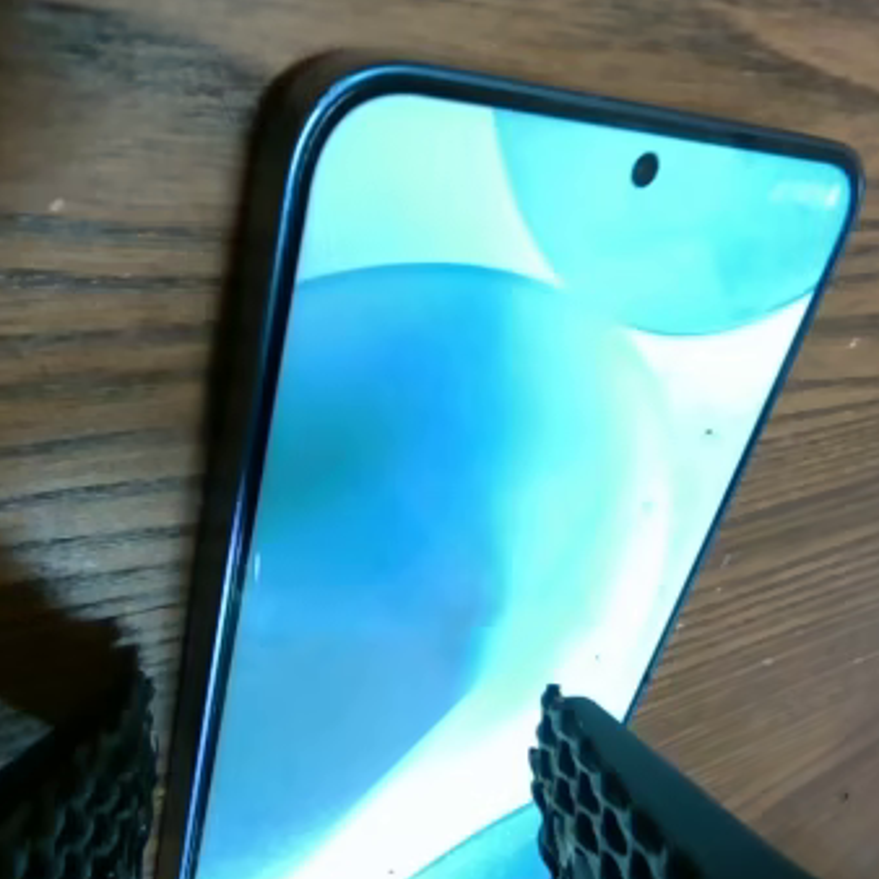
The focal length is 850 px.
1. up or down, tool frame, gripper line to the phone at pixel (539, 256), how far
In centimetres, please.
up: 5.1 cm
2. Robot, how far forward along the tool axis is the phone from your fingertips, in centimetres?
approximately 1.2 cm
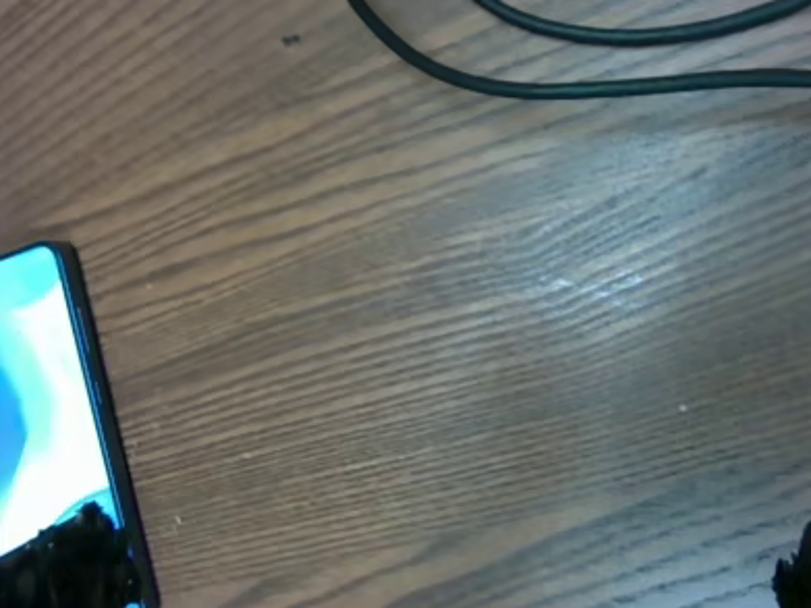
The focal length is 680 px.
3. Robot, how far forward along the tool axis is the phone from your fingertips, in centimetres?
approximately 16.2 cm
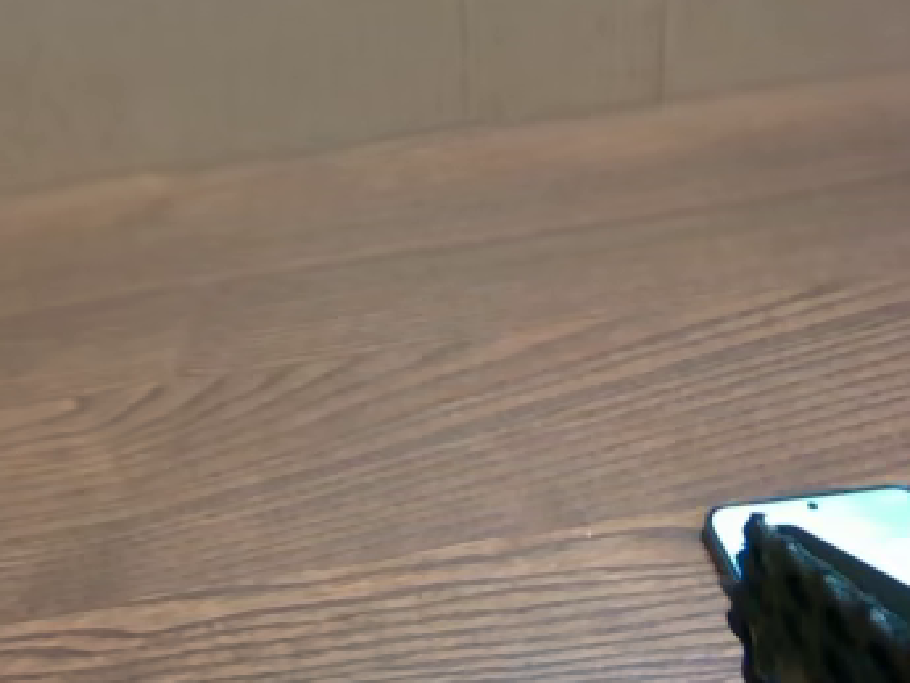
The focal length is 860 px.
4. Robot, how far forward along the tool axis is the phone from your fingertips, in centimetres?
approximately 14.4 cm
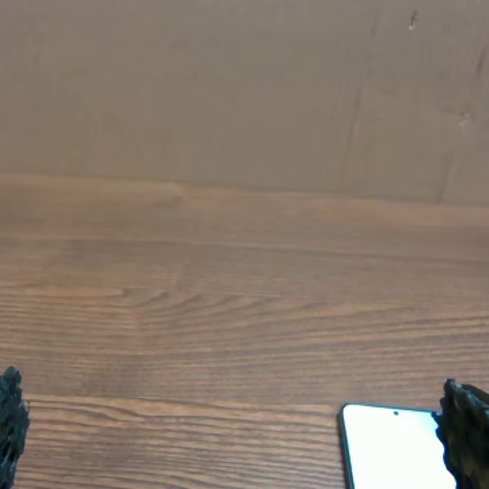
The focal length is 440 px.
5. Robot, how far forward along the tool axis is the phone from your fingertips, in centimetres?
approximately 12.6 cm
